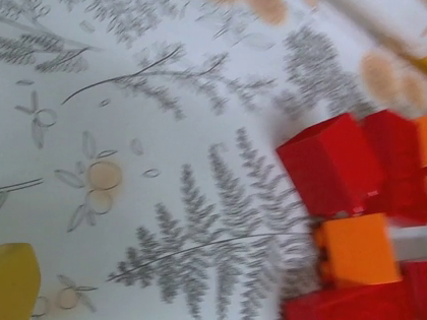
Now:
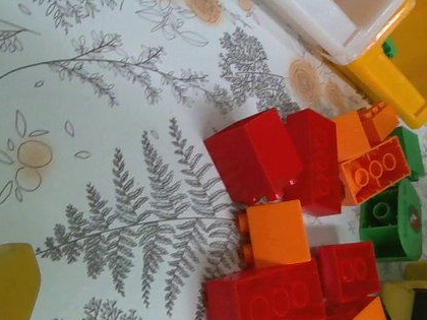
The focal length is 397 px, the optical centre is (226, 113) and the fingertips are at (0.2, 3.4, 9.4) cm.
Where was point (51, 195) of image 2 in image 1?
[122, 217]
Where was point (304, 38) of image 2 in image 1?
[376, 30]
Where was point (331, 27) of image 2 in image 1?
[407, 18]
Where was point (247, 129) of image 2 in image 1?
[322, 137]
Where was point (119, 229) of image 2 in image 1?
[191, 249]
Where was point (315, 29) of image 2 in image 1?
[389, 21]
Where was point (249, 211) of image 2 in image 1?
[327, 226]
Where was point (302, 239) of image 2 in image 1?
[387, 257]
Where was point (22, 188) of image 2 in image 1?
[94, 211]
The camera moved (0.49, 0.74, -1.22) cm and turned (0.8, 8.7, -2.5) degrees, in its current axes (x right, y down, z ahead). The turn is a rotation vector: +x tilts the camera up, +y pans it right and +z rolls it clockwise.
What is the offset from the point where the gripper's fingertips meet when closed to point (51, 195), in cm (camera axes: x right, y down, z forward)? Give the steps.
In image 1: (122, 217)
Lens distortion: small
Corrected for the turn = (122, 217) rotated by (-0.8, -8.7, 2.5) degrees = (49, 223)
Disparity in y = 223 - 195 = 28 px
Pixels from centre = 223 - 113 = 110 px
Depth = (focal length * move down - pixels from centre * move ahead) / disparity = (397 * 0.74 - 110 * (-1.22)) / 28 = (293.78 - (-134.2)) / 28 = 427.98 / 28 = 15.3 cm
Right of the camera = (x - centre x) * depth / focal length = (51 - 226) * 15.3 / 397 = -6.7 cm
Down from the camera = (y - centre y) * depth / focal length = (195 - 113) * 15.3 / 397 = 3.2 cm
Offset = (right, down, depth) - fingertips = (-6.7, 3.2, 15.3) - (0.2, 3.4, 9.4) = (-6.9, -0.2, 5.9) cm
If I closed now, would that point be between the fingertips? no
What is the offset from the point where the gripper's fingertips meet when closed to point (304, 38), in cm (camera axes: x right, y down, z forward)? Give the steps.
In image 1: (376, 30)
Lens distortion: small
Corrected for the turn = (376, 30) rotated by (-0.8, -8.7, 2.5) degrees = (313, 44)
Disparity in x = 313 - 304 = 9 px, too small to triangulate
Estimated depth: about 30.9 cm
Right of the camera = (x - centre x) * depth / focal length = (304 - 226) * 30.9 / 397 = 6.1 cm
Down from the camera = (y - centre y) * depth / focal length = (38 - 113) * 30.9 / 397 = -5.8 cm
Offset = (right, down, depth) - fingertips = (6.1, -5.8, 30.9) - (0.2, 3.4, 9.4) = (5.9, -9.2, 21.5) cm
If I closed now, would that point be between the fingertips? no
